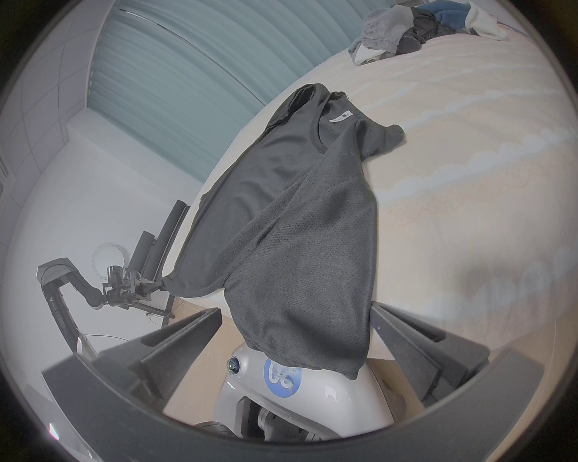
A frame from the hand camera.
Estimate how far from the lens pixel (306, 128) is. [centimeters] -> 22.8
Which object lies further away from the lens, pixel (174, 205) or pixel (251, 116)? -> pixel (174, 205)
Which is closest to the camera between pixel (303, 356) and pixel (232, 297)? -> pixel (303, 356)
